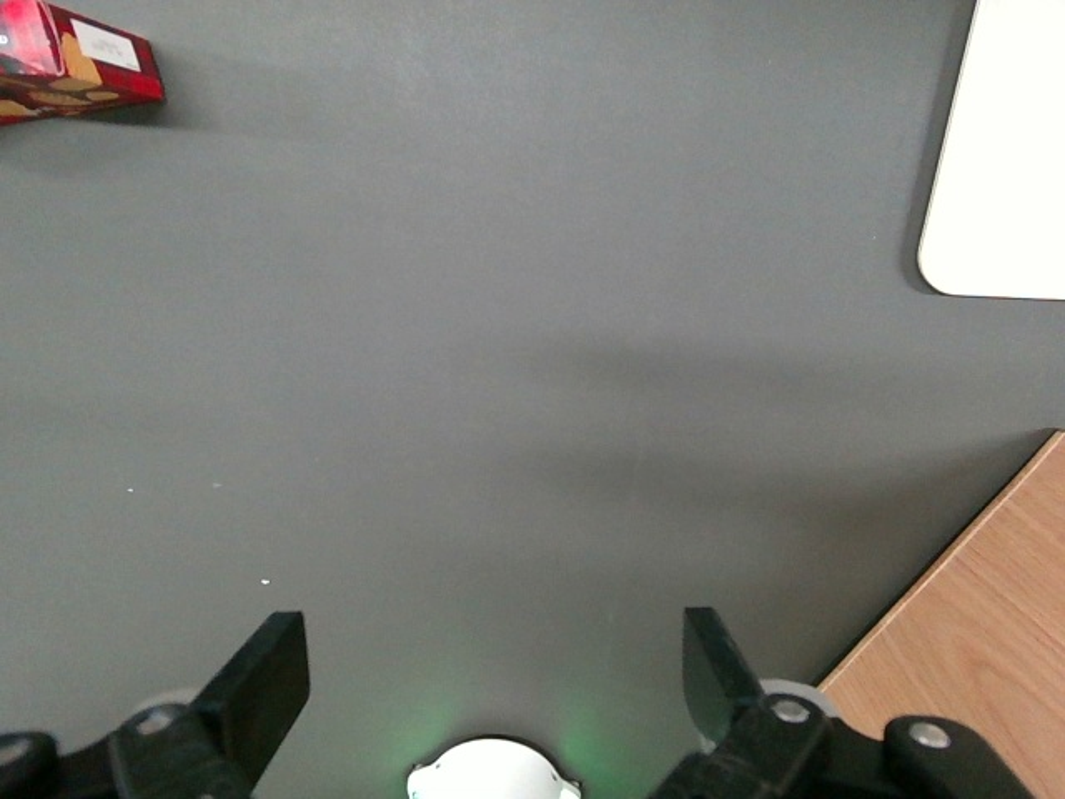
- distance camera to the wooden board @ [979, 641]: 20.0 inches
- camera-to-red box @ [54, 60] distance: 15.1 inches
